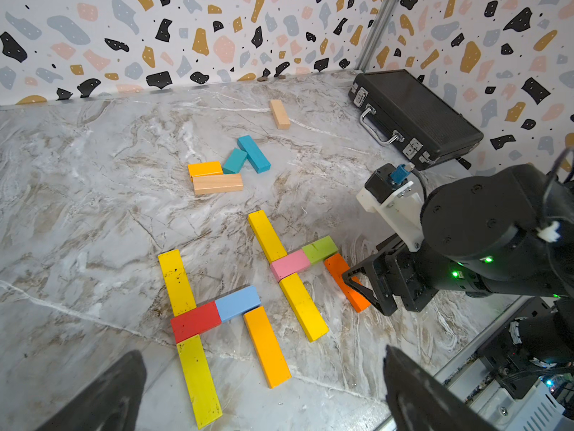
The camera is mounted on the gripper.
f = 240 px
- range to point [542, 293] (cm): 20.5
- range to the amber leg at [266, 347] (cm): 30.8
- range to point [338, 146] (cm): 60.0
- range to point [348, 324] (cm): 37.2
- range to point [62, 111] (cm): 44.3
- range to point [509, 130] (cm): 64.4
